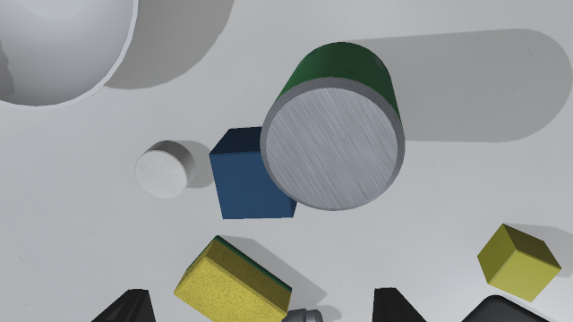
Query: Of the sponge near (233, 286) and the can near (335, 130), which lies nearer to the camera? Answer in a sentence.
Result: The can is nearer.
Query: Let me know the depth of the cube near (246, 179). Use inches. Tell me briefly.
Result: Approximately 11.7 in.
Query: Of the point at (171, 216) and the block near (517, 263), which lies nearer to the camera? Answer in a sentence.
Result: The nearer one is the block near (517, 263).
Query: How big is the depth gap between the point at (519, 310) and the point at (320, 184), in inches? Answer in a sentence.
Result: My estimate is 5.4 in.
